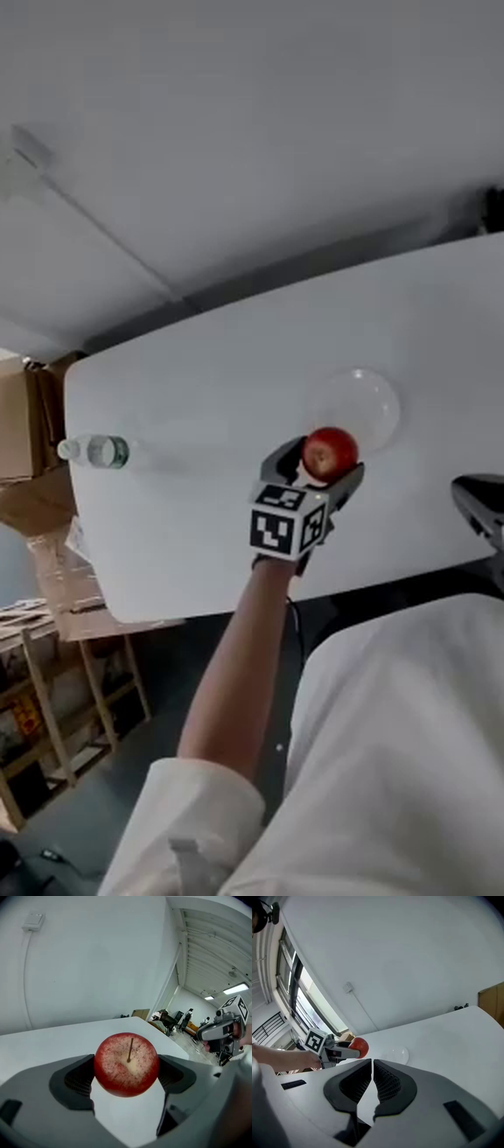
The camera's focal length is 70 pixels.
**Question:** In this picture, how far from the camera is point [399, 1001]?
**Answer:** 575 millimetres

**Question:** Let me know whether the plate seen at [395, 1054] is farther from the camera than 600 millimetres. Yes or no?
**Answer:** No

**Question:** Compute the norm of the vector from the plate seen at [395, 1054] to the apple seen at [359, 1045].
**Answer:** 235 millimetres

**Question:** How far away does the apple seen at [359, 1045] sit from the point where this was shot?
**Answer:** 230 millimetres

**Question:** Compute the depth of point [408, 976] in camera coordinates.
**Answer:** 460 millimetres

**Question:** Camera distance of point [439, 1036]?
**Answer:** 305 millimetres

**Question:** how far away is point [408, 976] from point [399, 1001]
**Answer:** 199 millimetres

